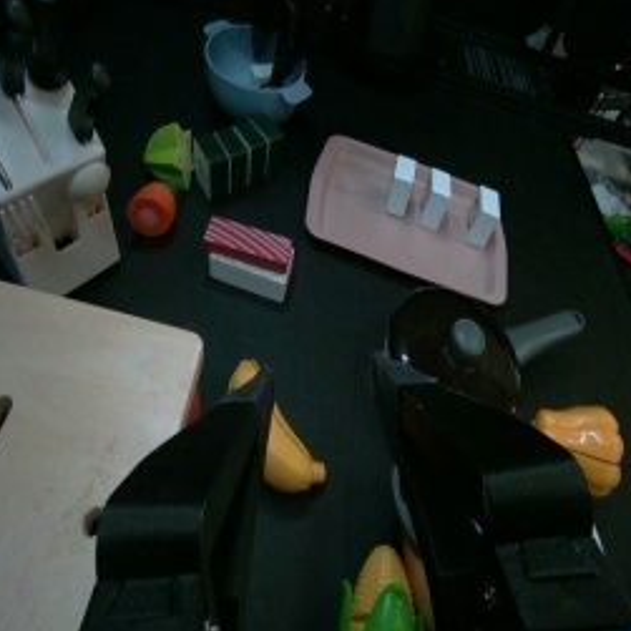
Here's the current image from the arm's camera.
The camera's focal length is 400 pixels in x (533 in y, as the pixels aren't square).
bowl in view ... Yes
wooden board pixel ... [69, 395]
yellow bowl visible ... No
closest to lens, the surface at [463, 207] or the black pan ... The black pan
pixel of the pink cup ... Pink cup not found
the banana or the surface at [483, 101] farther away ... The surface at [483, 101]
